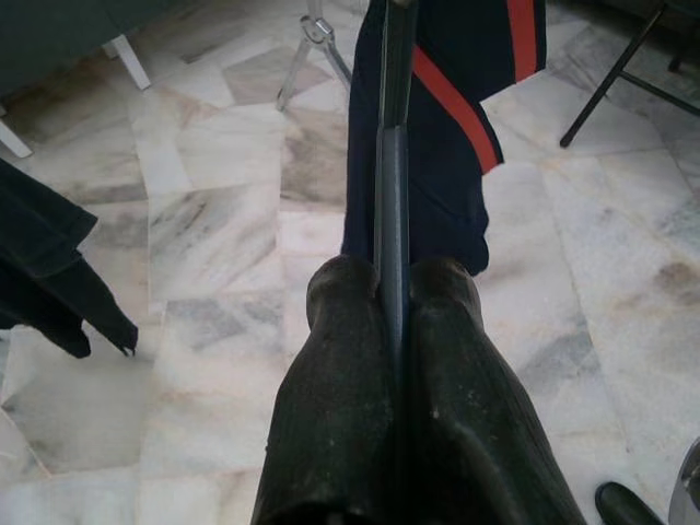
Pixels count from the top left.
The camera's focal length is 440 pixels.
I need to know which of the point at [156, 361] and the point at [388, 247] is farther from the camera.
the point at [156, 361]

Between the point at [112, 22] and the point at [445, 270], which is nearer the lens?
the point at [445, 270]

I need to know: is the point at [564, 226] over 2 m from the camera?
no

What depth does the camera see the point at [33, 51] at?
~0.983 m

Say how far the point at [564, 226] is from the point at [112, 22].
~1.153 m

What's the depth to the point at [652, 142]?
~1.011 m

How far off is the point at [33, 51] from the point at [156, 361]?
~0.760 m

